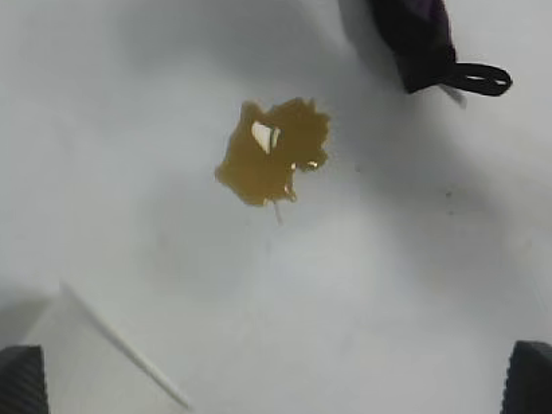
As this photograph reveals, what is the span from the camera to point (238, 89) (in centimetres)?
35.1

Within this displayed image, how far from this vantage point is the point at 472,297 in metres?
0.410

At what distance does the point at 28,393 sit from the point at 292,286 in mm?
249

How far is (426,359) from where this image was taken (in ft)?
1.283

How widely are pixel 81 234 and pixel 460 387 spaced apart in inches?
9.15

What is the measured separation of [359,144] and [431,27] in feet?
0.235

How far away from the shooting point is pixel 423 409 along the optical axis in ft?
1.269

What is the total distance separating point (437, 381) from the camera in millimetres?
393

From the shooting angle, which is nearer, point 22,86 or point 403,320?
point 22,86

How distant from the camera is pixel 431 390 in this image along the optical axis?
391 millimetres

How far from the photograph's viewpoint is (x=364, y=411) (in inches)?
14.56

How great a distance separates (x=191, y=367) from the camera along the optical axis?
0.332 metres

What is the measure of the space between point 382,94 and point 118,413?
21.8 cm

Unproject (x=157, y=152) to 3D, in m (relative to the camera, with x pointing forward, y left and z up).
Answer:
(0.330, 0.056, 0.026)

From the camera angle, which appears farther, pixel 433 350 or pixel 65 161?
pixel 433 350

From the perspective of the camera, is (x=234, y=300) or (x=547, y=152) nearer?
(x=234, y=300)

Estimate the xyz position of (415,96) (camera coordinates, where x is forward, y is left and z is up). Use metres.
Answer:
(0.402, -0.080, 0.064)

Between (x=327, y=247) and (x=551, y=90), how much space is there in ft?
0.656

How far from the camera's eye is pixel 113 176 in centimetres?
32.0

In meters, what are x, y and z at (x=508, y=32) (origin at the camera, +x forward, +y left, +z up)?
(0.441, -0.146, 0.109)

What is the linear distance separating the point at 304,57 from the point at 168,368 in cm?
17.4
